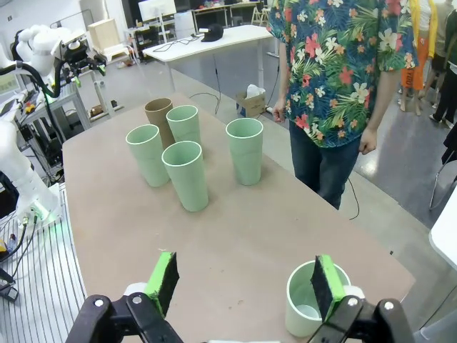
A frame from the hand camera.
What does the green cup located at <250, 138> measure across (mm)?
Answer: About 74 millimeters.
